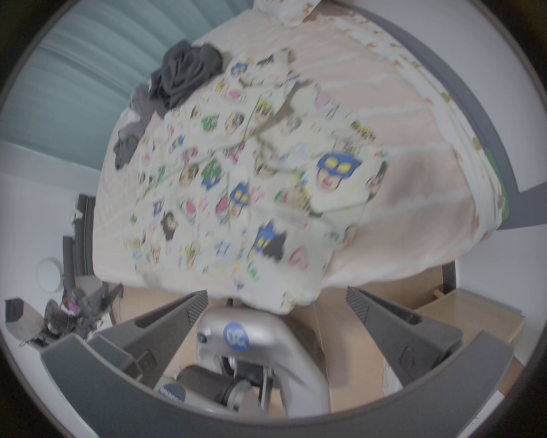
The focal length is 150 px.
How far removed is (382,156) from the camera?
0.148 meters

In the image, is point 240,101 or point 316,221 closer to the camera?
point 316,221

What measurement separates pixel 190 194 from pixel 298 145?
0.208 m

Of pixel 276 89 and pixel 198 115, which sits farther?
pixel 198 115

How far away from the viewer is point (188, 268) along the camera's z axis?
24.7 cm

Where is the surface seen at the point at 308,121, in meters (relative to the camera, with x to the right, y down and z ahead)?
(0.055, -0.149, 0.198)

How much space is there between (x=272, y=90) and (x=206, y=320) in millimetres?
645

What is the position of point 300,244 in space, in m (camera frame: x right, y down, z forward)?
(0.027, 0.025, 0.145)

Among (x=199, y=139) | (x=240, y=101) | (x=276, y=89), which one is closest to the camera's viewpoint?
(x=276, y=89)

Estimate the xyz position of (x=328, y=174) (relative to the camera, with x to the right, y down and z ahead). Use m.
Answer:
(0.063, -0.052, 0.160)

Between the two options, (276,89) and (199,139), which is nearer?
(276,89)

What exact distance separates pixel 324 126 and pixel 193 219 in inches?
10.21

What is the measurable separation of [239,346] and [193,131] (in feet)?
1.989

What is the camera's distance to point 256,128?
0.669 feet

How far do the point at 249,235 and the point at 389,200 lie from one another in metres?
0.186

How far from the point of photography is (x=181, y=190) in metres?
0.258

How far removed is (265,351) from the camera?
0.345 meters

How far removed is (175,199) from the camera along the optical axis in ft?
0.848

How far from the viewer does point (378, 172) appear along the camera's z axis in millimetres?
146

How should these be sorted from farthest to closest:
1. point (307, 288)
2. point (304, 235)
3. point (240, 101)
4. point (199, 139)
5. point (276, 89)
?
point (199, 139) → point (240, 101) → point (276, 89) → point (304, 235) → point (307, 288)

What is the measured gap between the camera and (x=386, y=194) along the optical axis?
152 millimetres

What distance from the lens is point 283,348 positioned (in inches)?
13.19

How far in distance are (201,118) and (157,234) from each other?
0.910 ft
